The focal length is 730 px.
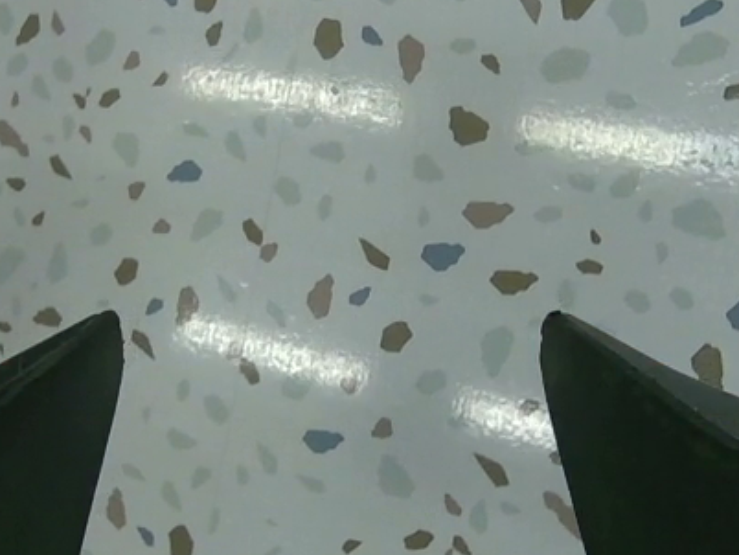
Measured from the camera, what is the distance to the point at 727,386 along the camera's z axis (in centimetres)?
28.7

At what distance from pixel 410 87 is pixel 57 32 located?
19.9 cm

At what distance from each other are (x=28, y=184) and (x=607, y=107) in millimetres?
297

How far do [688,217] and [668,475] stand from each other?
216 millimetres

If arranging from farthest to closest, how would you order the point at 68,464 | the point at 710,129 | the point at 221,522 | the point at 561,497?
the point at 221,522 → the point at 561,497 → the point at 710,129 → the point at 68,464

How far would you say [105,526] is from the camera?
0.378 m

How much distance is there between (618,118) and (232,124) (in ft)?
0.574

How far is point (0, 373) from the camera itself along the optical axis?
4.14 inches

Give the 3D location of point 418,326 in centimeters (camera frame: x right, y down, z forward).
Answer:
(2.1, 2.1, 32.2)

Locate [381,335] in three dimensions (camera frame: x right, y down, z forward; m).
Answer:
(0.005, 0.026, 0.328)

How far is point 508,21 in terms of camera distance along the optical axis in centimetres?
30.4

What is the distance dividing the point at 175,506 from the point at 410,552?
0.400 feet

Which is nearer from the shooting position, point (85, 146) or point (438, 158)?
point (438, 158)

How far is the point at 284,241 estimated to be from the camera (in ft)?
1.116

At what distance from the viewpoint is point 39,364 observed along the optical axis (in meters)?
0.109

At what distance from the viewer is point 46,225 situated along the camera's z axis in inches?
15.02

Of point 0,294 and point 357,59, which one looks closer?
point 357,59

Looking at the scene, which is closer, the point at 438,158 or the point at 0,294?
the point at 438,158

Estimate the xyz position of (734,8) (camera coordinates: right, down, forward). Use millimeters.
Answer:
(141, -104, 279)

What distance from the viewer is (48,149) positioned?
37.9 centimetres

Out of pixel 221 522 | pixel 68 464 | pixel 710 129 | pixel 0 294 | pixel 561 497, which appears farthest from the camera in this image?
pixel 0 294

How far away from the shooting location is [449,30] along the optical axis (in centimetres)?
31.2

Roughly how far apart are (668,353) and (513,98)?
0.397ft
